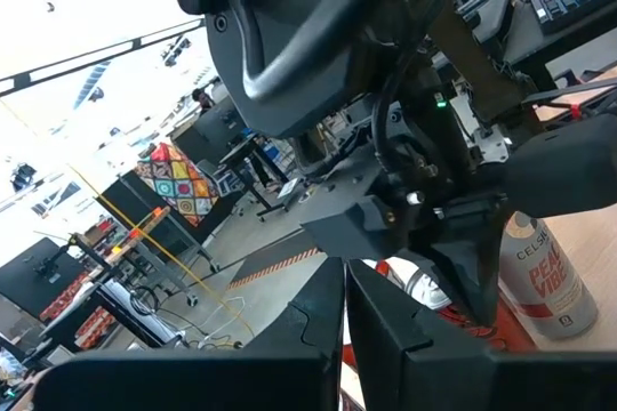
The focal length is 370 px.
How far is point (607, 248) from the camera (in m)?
0.348
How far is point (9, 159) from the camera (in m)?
4.015
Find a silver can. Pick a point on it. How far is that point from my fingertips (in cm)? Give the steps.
Where the fingertips would meet: at (344, 273), depth ~ 11.0 cm
Silver can: at (542, 284), depth ~ 28.8 cm
Ahead = object depth - fingertip depth = 28.8 - 11.0 = 17.8 cm
Right of the fingertips ~ 17.1 cm
Down from the fingertips ~ 4.0 cm
Straight-line distance = sqrt(ahead**2 + right**2 + down**2) = sqrt(17.8**2 + 17.1**2 + 4.0**2) = 25.0 cm
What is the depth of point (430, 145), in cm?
18.8
